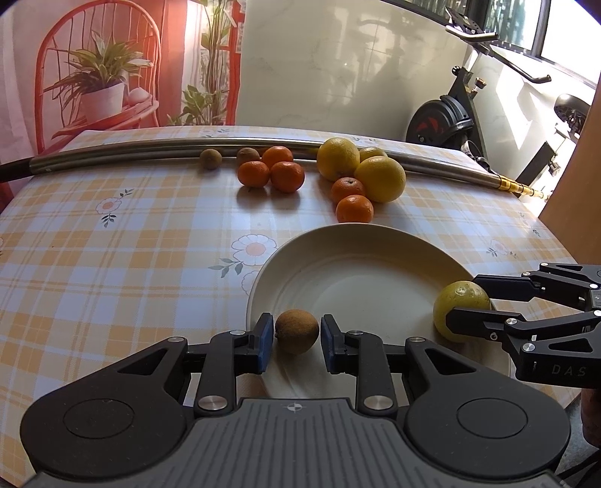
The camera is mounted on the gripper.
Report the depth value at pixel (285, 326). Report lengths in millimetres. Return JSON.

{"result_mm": 148}

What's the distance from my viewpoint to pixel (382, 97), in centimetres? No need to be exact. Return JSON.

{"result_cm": 134}

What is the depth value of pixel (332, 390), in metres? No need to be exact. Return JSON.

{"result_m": 0.15}

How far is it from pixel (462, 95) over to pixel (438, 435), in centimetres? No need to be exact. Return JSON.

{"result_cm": 138}

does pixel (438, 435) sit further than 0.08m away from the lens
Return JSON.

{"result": false}

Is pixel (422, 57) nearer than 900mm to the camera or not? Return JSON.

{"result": false}

